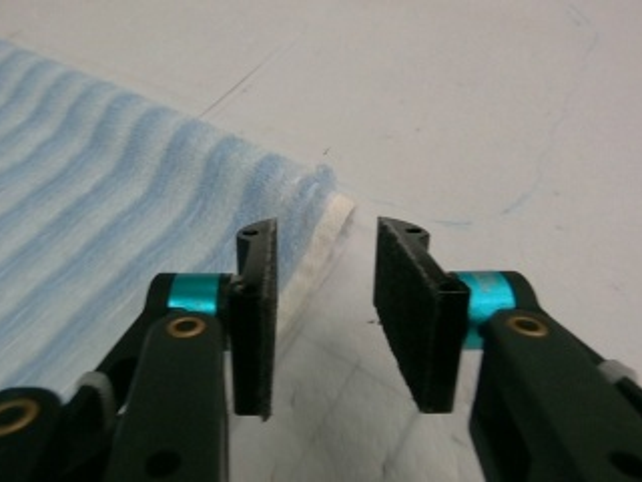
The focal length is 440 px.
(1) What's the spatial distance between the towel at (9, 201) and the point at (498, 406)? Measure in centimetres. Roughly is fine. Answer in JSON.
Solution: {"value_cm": 18}
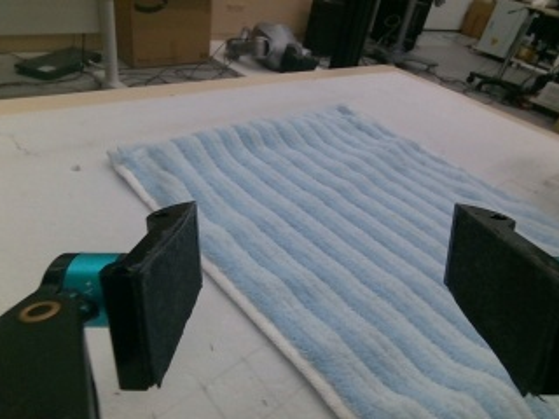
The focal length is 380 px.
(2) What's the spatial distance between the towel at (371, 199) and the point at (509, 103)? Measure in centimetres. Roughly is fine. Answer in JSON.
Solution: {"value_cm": 330}
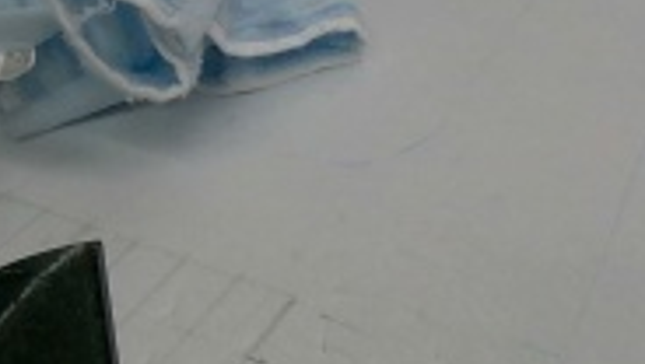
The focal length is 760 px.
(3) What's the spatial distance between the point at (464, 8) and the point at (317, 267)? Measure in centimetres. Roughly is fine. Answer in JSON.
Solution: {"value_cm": 18}
